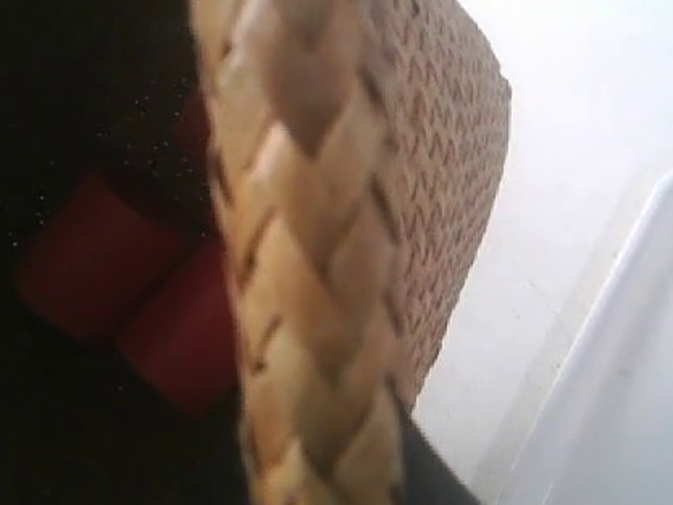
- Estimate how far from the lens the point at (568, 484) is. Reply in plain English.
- Its depth is about 34.0 cm.
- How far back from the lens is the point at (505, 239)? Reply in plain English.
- Looks like 39.0 cm.
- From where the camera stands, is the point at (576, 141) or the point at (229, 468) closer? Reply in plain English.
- Going with the point at (229, 468).
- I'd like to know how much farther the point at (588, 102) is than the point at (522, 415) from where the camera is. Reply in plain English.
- 5.7 cm more distance.
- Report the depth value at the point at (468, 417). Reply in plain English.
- Looks like 35.9 cm.
